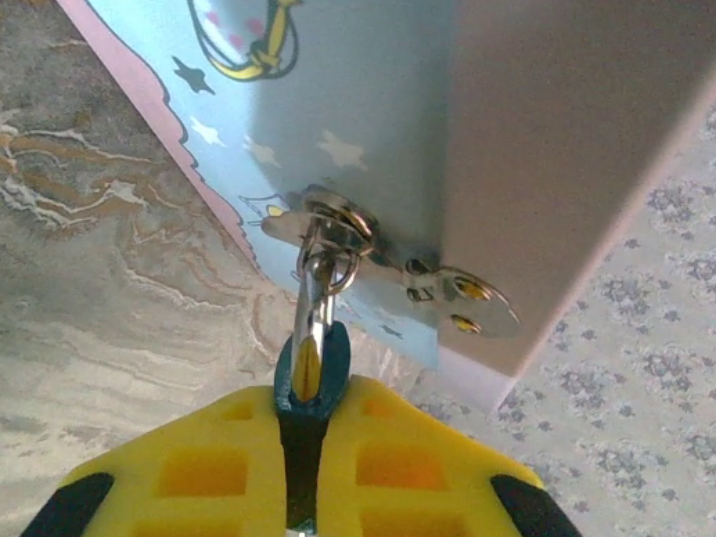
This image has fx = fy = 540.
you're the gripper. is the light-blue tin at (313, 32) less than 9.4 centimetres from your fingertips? Yep.
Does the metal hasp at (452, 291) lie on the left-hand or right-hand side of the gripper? The lateral correction needed for the metal hasp at (452, 291) is to the right.
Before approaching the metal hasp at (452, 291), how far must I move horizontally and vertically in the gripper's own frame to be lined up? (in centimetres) In the gripper's own frame, pointing the fingers straight at the metal hasp at (452, 291) calls for a shift of 2.6 centimetres right and 2.0 centimetres up.
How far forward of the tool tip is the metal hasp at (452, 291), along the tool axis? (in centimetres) Along the gripper's pointing direction, the metal hasp at (452, 291) lies ahead of the fingertips by 0.7 centimetres.
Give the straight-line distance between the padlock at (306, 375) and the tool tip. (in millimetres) The distance separating the padlock at (306, 375) from the fingertips is 18 millimetres.
